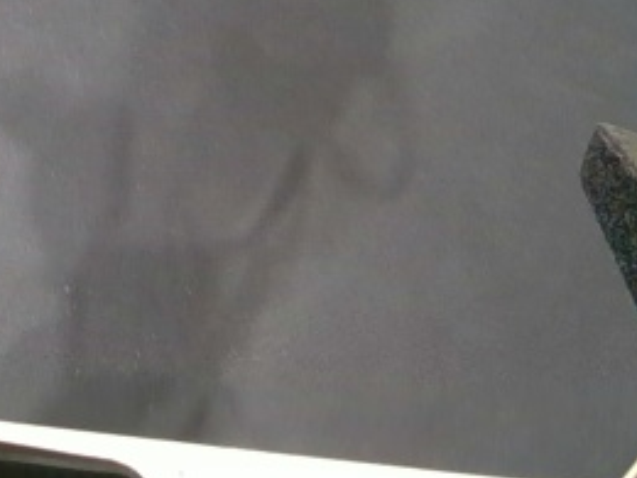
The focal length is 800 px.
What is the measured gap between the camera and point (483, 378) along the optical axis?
0.352m

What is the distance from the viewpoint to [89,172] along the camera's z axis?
25.6cm

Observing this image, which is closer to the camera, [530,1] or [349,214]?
[530,1]

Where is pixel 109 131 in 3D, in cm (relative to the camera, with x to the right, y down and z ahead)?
(-6.8, -3.5, 25.0)

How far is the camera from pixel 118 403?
317 mm

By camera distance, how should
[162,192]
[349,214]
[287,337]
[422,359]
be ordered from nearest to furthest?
[162,192]
[349,214]
[287,337]
[422,359]

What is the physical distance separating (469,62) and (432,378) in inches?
5.54

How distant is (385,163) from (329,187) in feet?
0.069

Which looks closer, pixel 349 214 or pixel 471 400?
pixel 349 214

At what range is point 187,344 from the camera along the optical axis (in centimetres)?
30.7

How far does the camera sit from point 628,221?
11.9cm

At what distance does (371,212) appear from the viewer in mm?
291

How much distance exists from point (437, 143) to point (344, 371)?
0.106 m

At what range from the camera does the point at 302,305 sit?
12.16 inches

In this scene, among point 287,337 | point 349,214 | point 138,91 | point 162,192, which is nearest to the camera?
point 138,91

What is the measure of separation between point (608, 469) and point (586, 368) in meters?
0.073

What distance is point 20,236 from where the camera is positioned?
0.866 feet

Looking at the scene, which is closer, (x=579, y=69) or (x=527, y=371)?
(x=579, y=69)

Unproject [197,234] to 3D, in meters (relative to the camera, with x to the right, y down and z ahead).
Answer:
(-0.044, -0.002, 0.280)

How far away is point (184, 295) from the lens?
11.56 inches

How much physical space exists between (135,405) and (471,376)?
0.141 meters

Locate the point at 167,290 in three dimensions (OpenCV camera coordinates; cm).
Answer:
(-5.6, 1.9, 29.1)

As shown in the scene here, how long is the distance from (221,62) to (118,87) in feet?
0.109
